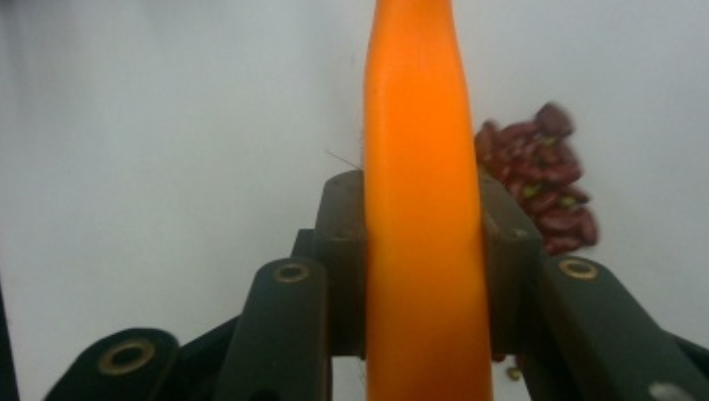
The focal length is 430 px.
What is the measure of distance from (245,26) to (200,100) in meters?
0.05

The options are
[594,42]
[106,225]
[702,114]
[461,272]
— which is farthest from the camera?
[106,225]

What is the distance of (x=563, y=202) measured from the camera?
16.9cm

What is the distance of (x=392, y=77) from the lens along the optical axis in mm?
70

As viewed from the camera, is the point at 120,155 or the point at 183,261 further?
the point at 120,155

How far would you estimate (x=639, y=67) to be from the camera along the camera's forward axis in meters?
0.18

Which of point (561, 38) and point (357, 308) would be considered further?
point (561, 38)

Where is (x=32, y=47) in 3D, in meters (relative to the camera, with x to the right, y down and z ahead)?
(-0.202, -0.096, 0.281)

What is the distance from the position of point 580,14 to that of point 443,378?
0.657 feet

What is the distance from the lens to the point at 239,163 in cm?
21.5

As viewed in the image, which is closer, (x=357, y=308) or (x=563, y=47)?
(x=357, y=308)

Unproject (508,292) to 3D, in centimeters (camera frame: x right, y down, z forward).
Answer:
(2.7, 1.6, 7.2)

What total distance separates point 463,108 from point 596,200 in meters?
0.13

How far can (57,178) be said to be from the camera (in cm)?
23.8

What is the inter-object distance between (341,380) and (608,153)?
0.474 feet

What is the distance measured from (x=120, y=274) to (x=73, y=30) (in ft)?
0.56

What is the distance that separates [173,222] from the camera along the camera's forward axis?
212 mm

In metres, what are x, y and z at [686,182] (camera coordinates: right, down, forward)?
(0.133, -0.007, 0.162)

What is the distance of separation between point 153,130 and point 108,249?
0.218 feet

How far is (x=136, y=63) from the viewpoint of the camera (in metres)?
0.26

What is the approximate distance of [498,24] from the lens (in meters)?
0.21

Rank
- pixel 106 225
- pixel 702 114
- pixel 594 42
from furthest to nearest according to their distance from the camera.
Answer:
pixel 106 225 > pixel 594 42 > pixel 702 114

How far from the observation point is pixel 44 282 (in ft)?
0.71
